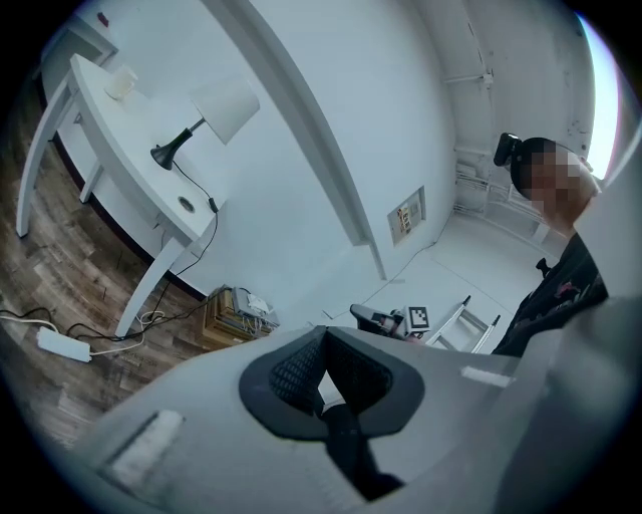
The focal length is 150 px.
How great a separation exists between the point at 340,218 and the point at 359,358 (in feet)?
3.864

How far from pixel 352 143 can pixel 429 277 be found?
164.0 centimetres

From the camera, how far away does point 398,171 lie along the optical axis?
41.35 inches

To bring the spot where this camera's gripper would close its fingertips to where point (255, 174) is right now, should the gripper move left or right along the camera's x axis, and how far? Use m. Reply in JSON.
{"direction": "left", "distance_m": 0.407}

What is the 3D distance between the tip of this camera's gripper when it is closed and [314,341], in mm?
26

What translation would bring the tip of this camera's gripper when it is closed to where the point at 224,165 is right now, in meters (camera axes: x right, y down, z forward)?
(-0.557, -0.537, 0.574)

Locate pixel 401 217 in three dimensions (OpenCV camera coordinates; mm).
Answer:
(752, -341, 1356)

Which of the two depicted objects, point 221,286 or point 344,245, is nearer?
point 221,286

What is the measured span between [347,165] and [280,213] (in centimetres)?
52.6

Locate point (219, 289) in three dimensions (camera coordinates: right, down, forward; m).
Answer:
(-0.762, 0.270, 0.968)

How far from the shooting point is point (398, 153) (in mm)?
969

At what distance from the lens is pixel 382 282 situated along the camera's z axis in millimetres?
1779

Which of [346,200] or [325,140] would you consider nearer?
[325,140]

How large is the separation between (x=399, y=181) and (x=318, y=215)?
2.392 ft

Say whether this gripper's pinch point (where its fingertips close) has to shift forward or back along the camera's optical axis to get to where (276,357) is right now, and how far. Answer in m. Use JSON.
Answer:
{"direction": "back", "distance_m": 0.045}

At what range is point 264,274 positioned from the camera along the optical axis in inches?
44.40

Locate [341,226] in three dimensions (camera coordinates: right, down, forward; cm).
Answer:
(14.7, -21.7, 123.8)

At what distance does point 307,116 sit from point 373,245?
1125mm

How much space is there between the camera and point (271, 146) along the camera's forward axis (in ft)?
2.444

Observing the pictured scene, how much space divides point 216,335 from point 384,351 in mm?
1147

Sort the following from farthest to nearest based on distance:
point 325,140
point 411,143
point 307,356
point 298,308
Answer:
point 298,308, point 411,143, point 325,140, point 307,356

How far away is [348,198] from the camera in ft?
3.700

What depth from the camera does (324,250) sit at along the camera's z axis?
4.207ft

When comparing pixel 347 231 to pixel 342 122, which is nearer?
pixel 342 122

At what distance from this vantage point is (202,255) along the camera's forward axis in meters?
0.852

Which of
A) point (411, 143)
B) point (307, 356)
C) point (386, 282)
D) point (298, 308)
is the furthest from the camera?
point (386, 282)

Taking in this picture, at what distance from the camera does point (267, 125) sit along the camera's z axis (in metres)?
0.676
